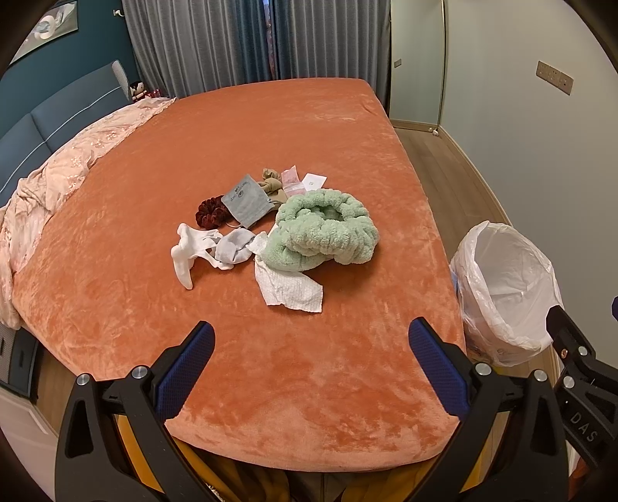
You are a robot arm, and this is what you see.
how far is it the white liner near x=506, y=286 to the pink wrapper near x=291, y=180
Reply in plain English.
Answer:
The 3D distance between the white liner near x=506, y=286 and the pink wrapper near x=291, y=180 comes to 21.9 inches.
So how far away from us is the dark red scrunchie near x=209, y=213 in this picture? Reply in plain English.
Answer:
The distance between the camera and the dark red scrunchie near x=209, y=213 comes out to 17.6 inches.
Estimate the distance between the camera and the crumpled white paper towel near x=292, y=288. Reply in plain English.
Answer:
The distance between the lens and the crumpled white paper towel near x=292, y=288 is 12.6 inches.
Out of the grey packet near x=245, y=201 and the green fluffy headband near x=328, y=228, which is closer in? Reply in plain English.
Answer:
The grey packet near x=245, y=201 and the green fluffy headband near x=328, y=228 differ in depth, and the closer of them is the green fluffy headband.
Report the depth value at the white liner near x=506, y=286. Reply in plain English.
Answer:
From the viewpoint of this photo, the white liner near x=506, y=286 is 15.9 inches away.
Let me know whether the orange bedspread near x=270, y=128 is farther from the camera than 67 inches.
Answer:
nope
What is the depth value of the white card near x=314, y=180? Reply in plain English.
Answer:
The depth of the white card near x=314, y=180 is 18.5 inches.
distance from camera to the pink wrapper near x=291, y=180? Reply in plain English.
Answer:
Along the camera's viewing axis, the pink wrapper near x=291, y=180 is 20.0 inches out.
